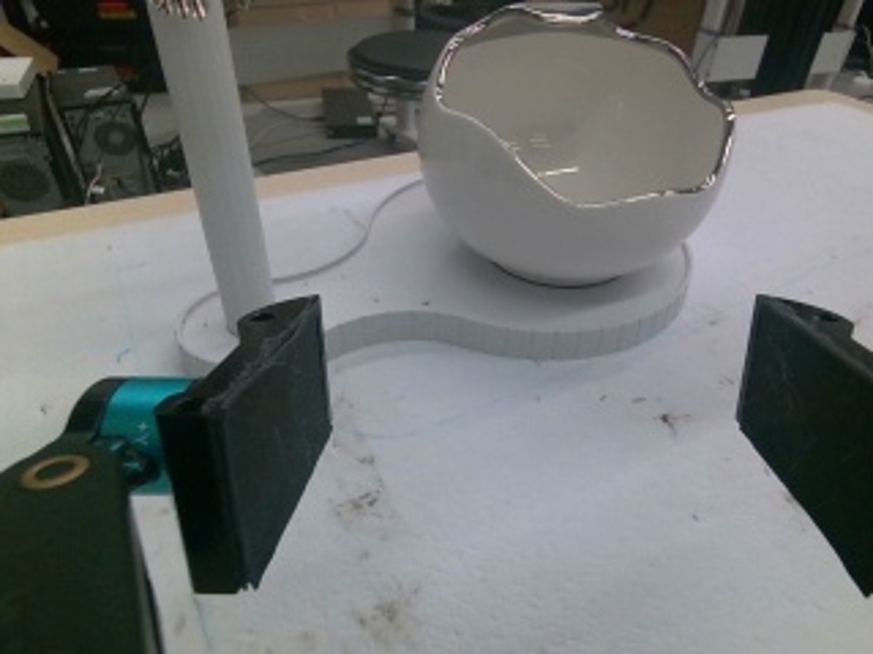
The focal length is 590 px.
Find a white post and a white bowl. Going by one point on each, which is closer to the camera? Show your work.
White post: pixel (192, 39), depth ≈ 17.4 cm
White bowl: pixel (576, 129), depth ≈ 30.9 cm
Compare the depths: 17.4 < 30.9
Closer: white post
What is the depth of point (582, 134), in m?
0.309
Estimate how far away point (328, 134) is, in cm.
219.1
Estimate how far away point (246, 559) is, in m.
0.074
